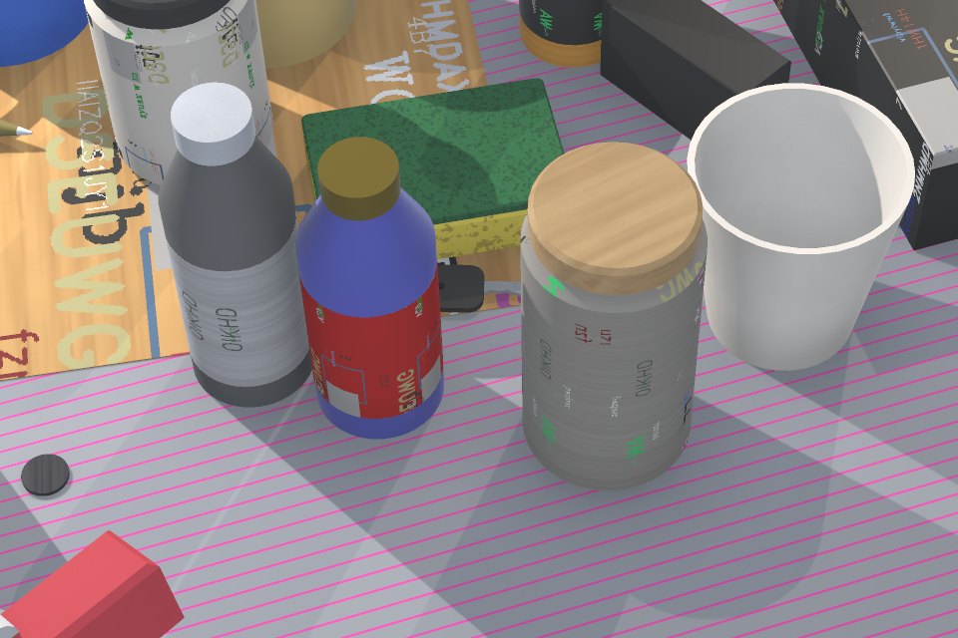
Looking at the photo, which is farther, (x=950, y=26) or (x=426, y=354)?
(x=950, y=26)

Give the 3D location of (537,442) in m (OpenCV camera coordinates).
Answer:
(0.023, 0.049, 0.892)

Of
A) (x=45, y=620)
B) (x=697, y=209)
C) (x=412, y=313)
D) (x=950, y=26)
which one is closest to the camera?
(x=45, y=620)

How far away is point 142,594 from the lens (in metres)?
0.608

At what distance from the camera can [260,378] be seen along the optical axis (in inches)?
35.90

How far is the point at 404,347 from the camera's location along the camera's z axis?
87.2cm

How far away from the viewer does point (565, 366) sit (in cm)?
83.3

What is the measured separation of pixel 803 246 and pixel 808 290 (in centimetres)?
8.8

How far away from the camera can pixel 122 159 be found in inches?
39.83

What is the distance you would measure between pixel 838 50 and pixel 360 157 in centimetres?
27.3

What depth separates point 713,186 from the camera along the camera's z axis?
91.6cm

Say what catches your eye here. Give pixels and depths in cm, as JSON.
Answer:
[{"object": "bottle", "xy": [234, 251], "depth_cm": 84.5}, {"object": "coin", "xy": [45, 475], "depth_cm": 90.7}]

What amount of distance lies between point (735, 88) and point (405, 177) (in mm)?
148

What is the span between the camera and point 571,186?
0.808m

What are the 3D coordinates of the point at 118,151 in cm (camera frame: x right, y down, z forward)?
(-16.4, -7.7, 101.5)

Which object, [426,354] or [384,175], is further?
[426,354]

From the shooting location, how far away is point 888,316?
37.37 inches

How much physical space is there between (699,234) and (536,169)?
174mm
